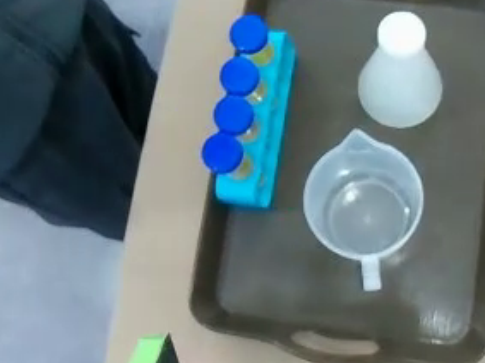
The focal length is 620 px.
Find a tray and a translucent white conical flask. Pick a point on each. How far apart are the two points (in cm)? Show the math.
Tray: at (266, 281), depth ≈ 60.5 cm
Translucent white conical flask: at (400, 88), depth ≈ 54.6 cm
Gap across the image ≈ 22.0 cm
Depth gap = 60.5 − 54.6 = 5.9 cm
Straight-line distance = √(gap across the image² + depth gap²) = √(22.0² + 5.9²) = 22.8 cm
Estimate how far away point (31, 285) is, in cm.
161.3
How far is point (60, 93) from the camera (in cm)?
72.7
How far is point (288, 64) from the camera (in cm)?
63.0
